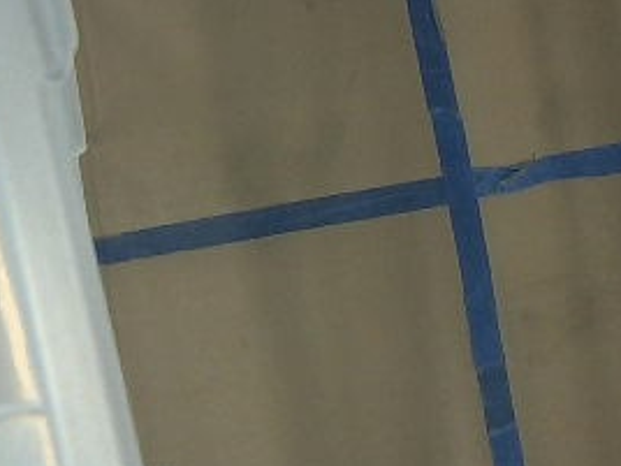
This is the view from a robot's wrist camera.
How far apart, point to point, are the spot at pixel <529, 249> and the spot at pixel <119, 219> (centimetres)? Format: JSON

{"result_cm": 13.7}

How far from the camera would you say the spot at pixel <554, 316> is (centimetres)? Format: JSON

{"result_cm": 35.7}

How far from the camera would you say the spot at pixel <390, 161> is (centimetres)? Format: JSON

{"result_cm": 35.3}

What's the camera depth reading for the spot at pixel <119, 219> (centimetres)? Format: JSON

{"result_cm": 37.1}

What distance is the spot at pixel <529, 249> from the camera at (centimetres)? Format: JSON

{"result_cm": 35.3}

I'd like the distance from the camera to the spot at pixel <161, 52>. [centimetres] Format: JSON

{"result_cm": 35.6}

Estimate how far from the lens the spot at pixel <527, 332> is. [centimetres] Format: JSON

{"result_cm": 35.9}

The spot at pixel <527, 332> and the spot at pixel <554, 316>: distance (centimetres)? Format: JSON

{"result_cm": 1.1}

